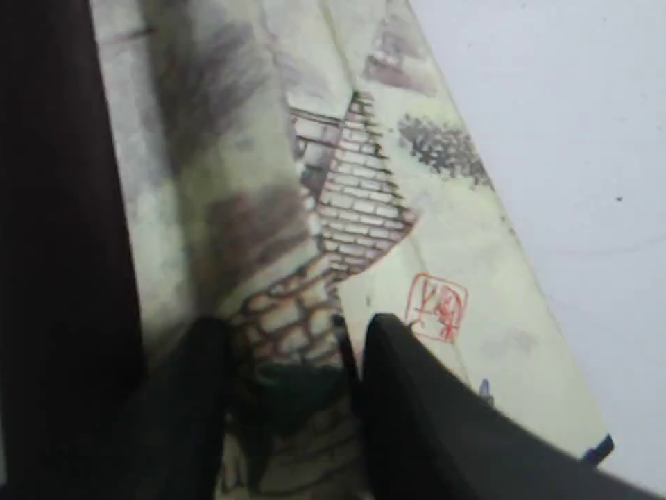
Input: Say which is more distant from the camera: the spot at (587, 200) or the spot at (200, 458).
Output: the spot at (587, 200)
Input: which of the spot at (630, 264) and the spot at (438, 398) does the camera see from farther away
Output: the spot at (630, 264)
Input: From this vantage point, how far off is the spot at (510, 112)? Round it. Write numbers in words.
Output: sixteen centimetres
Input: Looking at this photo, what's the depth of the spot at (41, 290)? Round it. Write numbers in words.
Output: twelve centimetres
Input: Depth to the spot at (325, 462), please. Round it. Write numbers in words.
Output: eleven centimetres
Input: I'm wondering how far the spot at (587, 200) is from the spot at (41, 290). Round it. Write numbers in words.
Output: thirteen centimetres
